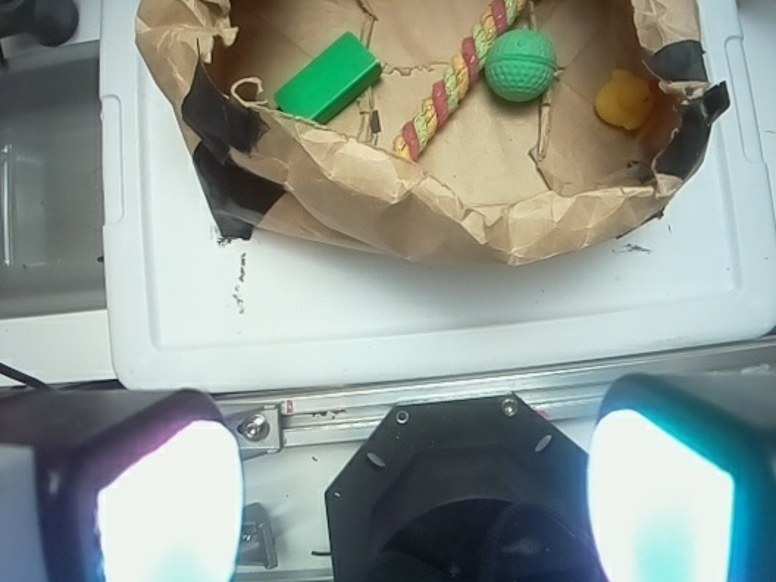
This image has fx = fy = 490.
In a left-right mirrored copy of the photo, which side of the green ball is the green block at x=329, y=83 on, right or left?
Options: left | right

right

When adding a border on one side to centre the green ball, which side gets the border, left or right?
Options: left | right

right

